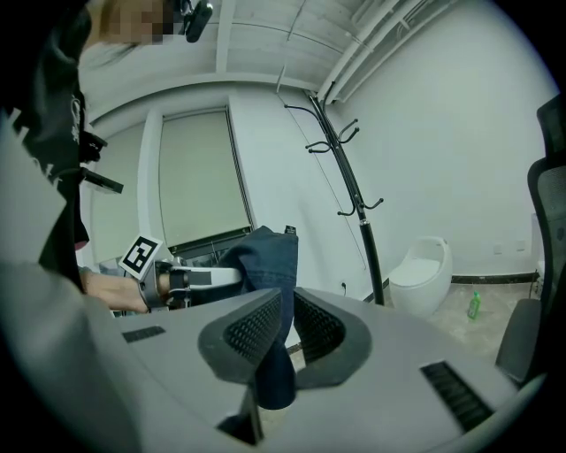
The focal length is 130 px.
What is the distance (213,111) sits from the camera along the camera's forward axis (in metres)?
1.16

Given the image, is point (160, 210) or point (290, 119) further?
point (290, 119)

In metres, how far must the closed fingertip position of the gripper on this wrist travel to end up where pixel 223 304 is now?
0.04

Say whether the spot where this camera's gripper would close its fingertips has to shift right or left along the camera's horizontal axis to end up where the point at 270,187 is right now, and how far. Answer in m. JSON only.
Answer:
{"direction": "left", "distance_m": 0.103}

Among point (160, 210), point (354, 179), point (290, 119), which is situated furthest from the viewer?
point (290, 119)

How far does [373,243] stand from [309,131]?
1394mm

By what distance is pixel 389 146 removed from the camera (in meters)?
1.19

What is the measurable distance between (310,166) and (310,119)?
2.428 ft

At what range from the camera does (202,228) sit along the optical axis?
3.475 ft

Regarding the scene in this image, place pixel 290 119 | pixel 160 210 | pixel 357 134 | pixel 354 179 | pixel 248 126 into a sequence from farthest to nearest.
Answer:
pixel 357 134
pixel 290 119
pixel 248 126
pixel 160 210
pixel 354 179

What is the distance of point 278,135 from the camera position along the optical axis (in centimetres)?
118.7

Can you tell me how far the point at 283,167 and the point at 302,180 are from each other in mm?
212

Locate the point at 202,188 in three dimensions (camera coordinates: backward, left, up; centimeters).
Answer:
(-108.3, 73.7, 33.1)

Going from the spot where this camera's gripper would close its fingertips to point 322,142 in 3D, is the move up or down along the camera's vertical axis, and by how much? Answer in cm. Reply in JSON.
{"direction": "up", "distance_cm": 50.5}

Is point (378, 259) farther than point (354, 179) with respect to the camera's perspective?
Yes

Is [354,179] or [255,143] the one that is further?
[255,143]

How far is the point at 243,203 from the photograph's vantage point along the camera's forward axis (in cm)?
119.6

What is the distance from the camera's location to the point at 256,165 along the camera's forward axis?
1.07 m

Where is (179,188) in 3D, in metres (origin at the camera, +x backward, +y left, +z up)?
(-1.011, 0.944, 0.322)

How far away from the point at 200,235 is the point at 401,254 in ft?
7.59

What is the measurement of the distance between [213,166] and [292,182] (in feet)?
2.51

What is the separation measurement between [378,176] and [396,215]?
1.766 ft

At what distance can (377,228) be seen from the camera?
1466 millimetres

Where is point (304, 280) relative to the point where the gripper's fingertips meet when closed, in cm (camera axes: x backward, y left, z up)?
(-95.5, -18.5, -42.0)

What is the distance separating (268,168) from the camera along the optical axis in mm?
1103

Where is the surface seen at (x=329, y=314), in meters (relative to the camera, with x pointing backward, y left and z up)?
(-0.067, -0.027, -0.052)

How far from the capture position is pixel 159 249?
0.16 m
